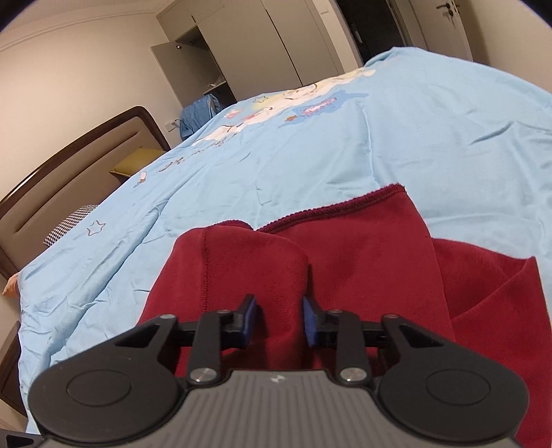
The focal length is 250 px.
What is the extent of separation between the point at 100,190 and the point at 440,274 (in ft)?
6.85

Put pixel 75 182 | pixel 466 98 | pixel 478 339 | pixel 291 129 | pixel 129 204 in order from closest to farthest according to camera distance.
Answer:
1. pixel 478 339
2. pixel 466 98
3. pixel 291 129
4. pixel 129 204
5. pixel 75 182

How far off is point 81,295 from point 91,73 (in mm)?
2561

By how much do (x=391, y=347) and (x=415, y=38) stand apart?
3665 millimetres

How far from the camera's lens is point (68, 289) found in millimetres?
447

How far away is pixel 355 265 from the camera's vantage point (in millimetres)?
178

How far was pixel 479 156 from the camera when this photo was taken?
221 mm

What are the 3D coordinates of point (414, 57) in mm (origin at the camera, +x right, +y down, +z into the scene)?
(541, -714, 733)

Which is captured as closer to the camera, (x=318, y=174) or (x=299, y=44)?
(x=318, y=174)

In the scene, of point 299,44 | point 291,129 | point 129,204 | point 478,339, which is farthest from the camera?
point 299,44

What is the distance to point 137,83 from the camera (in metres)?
2.10

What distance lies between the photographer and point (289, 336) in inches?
4.59

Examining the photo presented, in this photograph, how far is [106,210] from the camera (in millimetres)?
857

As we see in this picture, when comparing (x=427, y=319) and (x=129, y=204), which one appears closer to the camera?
(x=427, y=319)

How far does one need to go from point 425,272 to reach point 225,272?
0.12m

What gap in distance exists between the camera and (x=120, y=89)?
6.291ft

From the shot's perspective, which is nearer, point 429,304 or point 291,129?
point 429,304

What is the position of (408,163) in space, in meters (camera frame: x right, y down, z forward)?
(0.158, -0.088, 0.277)

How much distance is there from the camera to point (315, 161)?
0.40 m

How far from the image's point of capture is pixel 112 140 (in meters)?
1.71

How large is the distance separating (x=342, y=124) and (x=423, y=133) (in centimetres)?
20.2

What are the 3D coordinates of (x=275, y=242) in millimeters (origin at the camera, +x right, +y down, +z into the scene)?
(-2, 5, 170)

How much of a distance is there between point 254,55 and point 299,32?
58.9 centimetres
